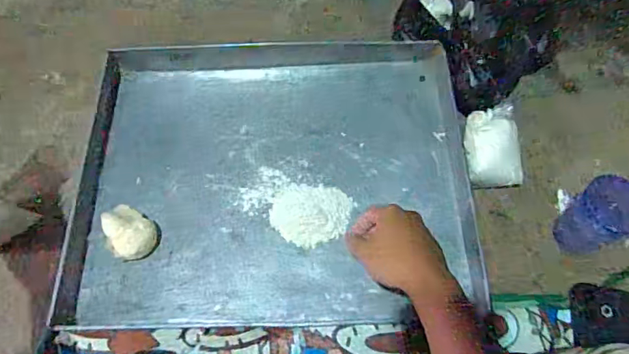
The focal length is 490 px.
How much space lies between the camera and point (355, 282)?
632 millimetres

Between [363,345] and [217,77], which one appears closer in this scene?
[363,345]

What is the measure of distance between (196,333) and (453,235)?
35.1 cm

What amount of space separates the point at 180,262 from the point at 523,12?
2.014 feet

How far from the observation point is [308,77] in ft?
2.530

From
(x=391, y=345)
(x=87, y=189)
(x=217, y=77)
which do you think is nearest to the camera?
(x=391, y=345)

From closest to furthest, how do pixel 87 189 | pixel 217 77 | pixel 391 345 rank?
pixel 391 345, pixel 87 189, pixel 217 77

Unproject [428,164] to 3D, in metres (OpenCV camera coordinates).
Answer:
(0.163, -0.018, 0.708)

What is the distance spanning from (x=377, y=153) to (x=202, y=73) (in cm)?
29.5

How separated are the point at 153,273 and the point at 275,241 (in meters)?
0.161

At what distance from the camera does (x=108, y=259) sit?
2.103 feet

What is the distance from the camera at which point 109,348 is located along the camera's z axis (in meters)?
0.580

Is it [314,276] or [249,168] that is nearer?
[314,276]

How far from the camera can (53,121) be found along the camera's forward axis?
74.2 centimetres

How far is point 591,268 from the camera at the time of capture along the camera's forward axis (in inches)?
26.20

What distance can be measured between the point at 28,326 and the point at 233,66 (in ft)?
1.497

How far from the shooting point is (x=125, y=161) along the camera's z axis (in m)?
0.701

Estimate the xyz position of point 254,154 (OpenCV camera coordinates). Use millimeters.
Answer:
(-86, -32, 715)

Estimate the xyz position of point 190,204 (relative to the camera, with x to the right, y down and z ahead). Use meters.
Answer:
(-0.172, 0.038, 0.686)

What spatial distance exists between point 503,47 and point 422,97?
15.2 cm

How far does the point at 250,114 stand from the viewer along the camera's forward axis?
0.740 meters

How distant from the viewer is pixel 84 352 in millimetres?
578

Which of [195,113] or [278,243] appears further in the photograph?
[195,113]
